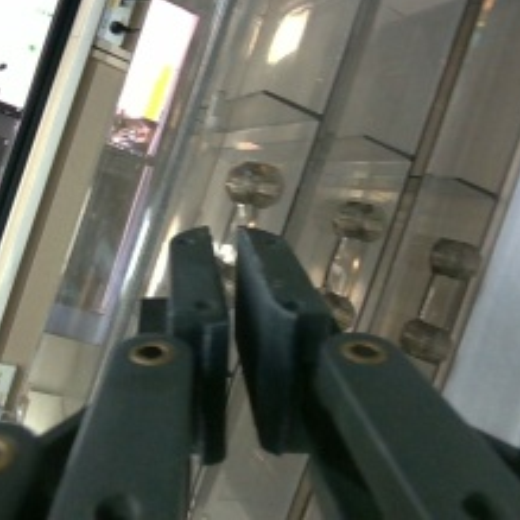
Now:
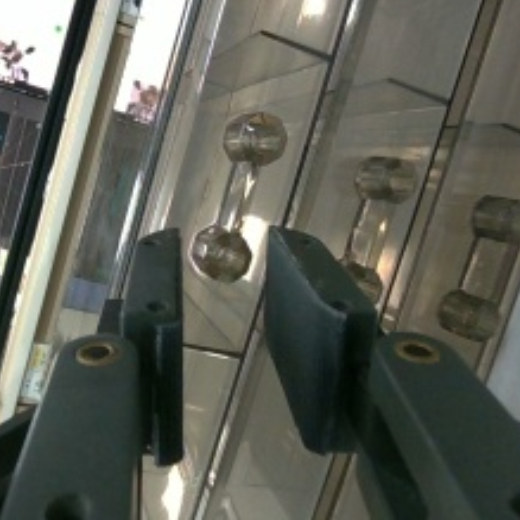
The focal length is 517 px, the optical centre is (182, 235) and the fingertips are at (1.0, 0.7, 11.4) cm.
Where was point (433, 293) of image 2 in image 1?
[396, 321]
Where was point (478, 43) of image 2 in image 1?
[438, 110]
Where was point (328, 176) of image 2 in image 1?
[311, 216]
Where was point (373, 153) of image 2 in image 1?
[350, 197]
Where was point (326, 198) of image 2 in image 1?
[308, 234]
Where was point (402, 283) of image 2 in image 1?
[370, 312]
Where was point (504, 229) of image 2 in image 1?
[456, 267]
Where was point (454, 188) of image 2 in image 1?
[416, 230]
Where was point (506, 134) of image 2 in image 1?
[460, 186]
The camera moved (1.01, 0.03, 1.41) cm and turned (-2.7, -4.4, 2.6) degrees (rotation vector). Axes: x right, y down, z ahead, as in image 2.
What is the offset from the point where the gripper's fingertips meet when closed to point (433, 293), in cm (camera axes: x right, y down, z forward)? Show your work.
Same point in image 1: (396, 321)
Lens distortion: small
With the camera's turn undone = (396, 321) rotated by (2.7, 4.4, -2.6) degrees = (446, 288)
Parallax in x = 446 - 433 = 13 px
Pixels from centre = 446 - 182 = 264 px
Depth = (focal length * move right - pixels from centre * move ahead) / parallax = (517 * 1.01 - 264 * 1.41) / 13 = (522.17 - 372.24) / 13 = 149.93 / 13 = 11.5 cm
Right of the camera = (x - centre x) * depth / focal length = (433 - 182) * 11.5 / 517 = 5.6 cm
Down from the camera = (y - centre y) * depth / focal length = (293 - 235) * 11.5 / 517 = 1.3 cm
Offset = (right, down, depth) - fingertips = (5.6, 1.3, 11.5) - (1.0, 0.7, 11.4) = (4.6, 0.6, 0.1) cm
Between the fingers? maybe
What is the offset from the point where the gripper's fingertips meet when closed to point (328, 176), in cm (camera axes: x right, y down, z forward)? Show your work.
Same point in image 1: (311, 216)
Lens distortion: small
With the camera's turn undone = (311, 216) rotated by (2.7, 4.4, -2.6) degrees = (353, 184)
Parallax in x = 353 - 328 = 25 px
Pixels from centre = 353 - 182 = 171 px
Depth = (focal length * move right - pixels from centre * move ahead) / parallax = (517 * 1.01 - 171 * 1.41) / 25 = (522.17 - 241.11) / 25 = 281.06 / 25 = 11.2 cm
Right of the camera = (x - centre x) * depth / focal length = (328 - 182) * 11.2 / 517 = 3.2 cm
Down from the camera = (y - centre y) * depth / focal length = (176 - 235) * 11.2 / 517 = -1.3 cm
Offset = (right, down, depth) - fingertips = (3.2, -1.3, 11.2) - (1.0, 0.7, 11.4) = (2.2, -2.0, -0.2) cm
Between the fingers? no
